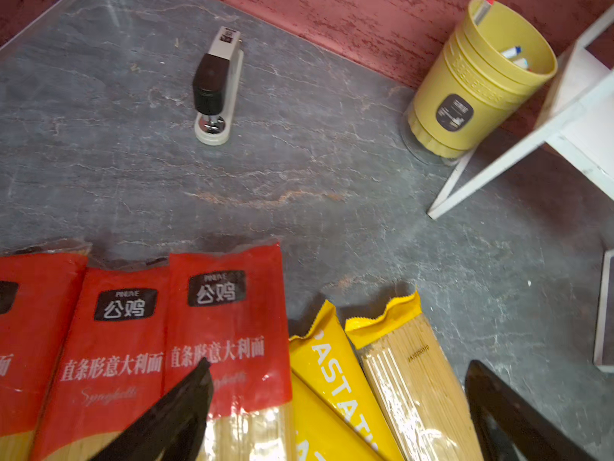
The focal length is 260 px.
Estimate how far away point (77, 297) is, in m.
0.19
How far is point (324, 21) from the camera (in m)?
0.42
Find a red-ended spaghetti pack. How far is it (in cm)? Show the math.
Position in the image: (227, 322)
Endpoints: (167, 360), (288, 351)
Size in pixels = sqrt((288 - 167)**2 + (360 - 351)**2) = 121 px
True size ~ 8.1 cm
Distance = focal length * true size / size in pixels = 260 * 8.1 / 121 = 17.4 cm
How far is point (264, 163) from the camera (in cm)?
30.7
